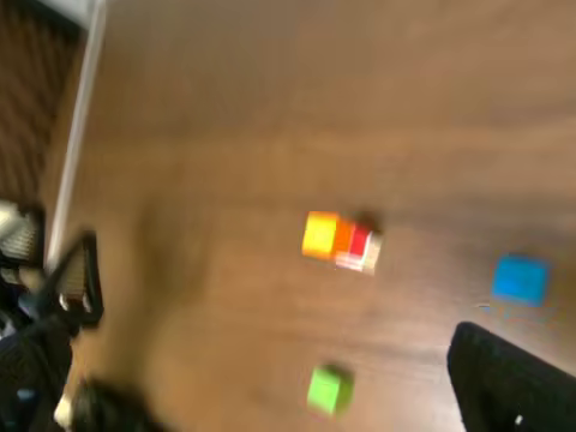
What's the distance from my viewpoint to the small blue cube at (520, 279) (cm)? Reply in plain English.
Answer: The small blue cube at (520, 279) sits about 26.6 centimeters away.
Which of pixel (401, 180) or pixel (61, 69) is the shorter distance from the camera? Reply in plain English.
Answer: Pixel (401, 180) is the nearer one.
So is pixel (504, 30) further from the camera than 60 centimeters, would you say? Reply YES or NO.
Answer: NO.
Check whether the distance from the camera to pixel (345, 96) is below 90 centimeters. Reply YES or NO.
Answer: YES.
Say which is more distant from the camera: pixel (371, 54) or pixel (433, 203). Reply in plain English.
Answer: Pixel (371, 54), it's more distant.
